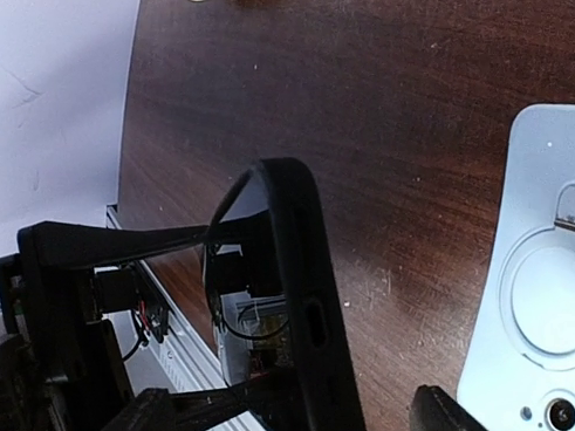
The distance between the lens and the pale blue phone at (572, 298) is 0.121 m.
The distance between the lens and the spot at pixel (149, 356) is 0.567 m.
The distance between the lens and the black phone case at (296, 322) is 0.106 m.
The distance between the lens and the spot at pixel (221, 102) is 0.346 m.
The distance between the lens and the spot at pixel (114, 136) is 0.644 m.
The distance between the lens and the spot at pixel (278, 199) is 0.111 m.
